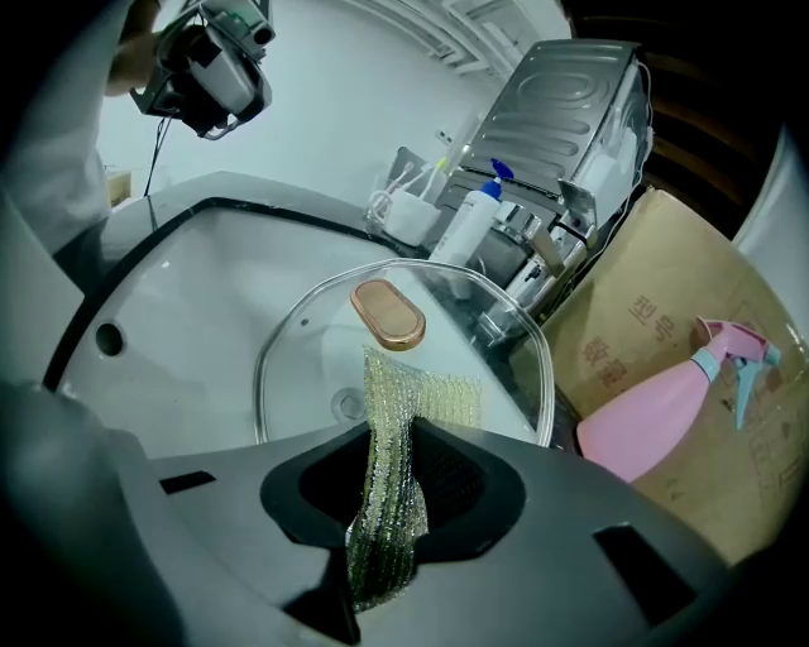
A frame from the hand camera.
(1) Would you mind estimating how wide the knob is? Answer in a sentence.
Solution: Measured across, the knob comes to 4 centimetres.
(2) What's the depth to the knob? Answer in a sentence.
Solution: The image puts the knob at a depth of 13 centimetres.
